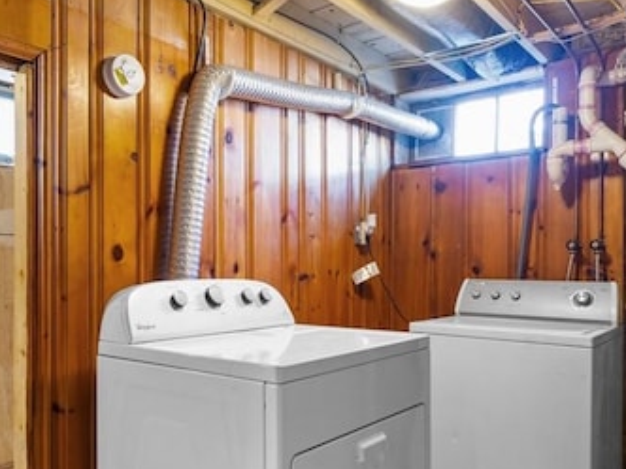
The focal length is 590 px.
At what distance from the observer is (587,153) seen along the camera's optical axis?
2839 millimetres

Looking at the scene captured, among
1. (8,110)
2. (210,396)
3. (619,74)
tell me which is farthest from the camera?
(8,110)

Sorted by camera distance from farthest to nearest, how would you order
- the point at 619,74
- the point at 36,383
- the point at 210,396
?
the point at 619,74 → the point at 36,383 → the point at 210,396

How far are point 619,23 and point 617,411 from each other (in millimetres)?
1651

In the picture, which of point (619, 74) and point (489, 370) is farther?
point (619, 74)

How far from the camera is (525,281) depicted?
285 centimetres

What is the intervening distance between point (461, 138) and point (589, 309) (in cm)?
132

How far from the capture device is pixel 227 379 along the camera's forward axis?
137cm

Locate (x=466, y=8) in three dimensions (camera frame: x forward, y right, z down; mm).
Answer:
(2758, 668, -993)

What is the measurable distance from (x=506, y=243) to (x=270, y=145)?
1329mm

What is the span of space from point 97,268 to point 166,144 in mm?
545

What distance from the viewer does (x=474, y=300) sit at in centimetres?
297

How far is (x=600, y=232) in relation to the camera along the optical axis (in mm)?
2853

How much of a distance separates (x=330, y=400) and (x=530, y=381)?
1.16 metres

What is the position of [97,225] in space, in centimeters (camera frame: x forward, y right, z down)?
(188, -71, -3)

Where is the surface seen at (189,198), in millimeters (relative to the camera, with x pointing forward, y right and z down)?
(2011, -431, -120)

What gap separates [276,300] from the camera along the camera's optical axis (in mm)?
2111

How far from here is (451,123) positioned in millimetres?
3614

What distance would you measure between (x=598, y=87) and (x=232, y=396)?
2370mm

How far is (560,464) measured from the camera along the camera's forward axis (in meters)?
2.21

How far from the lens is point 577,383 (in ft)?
7.21

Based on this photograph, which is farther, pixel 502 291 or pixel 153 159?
pixel 502 291

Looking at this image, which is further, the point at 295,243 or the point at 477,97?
the point at 477,97
